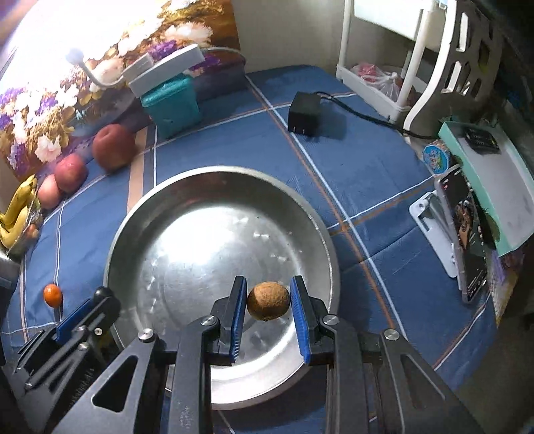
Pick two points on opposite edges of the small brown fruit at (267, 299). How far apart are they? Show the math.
True span ≈ 2.1 cm
Opposite edges: (263, 282), (273, 319)
Span in pixels = √((273 - 263)² + (319 - 282)²) = 38 px
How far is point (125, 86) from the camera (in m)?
0.227
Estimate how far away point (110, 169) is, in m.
0.254
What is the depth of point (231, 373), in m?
0.154
